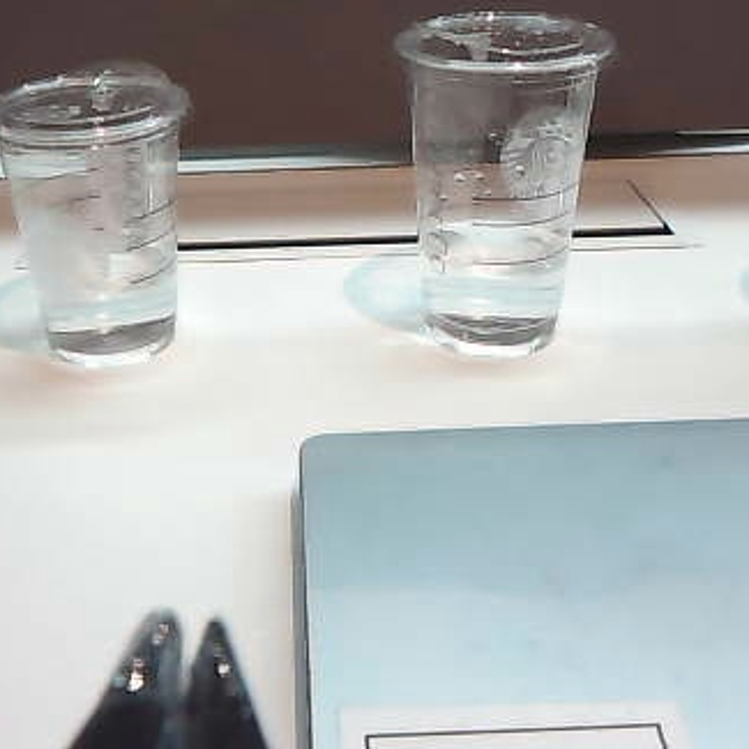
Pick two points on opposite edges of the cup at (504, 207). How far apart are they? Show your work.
Real size: about 16.0 cm
Edges: (504, 12), (504, 353)
Apparent size = 353 - 12 = 341 px
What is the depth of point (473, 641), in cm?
30.8
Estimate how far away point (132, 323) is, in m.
0.50
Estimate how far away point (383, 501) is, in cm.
37.0
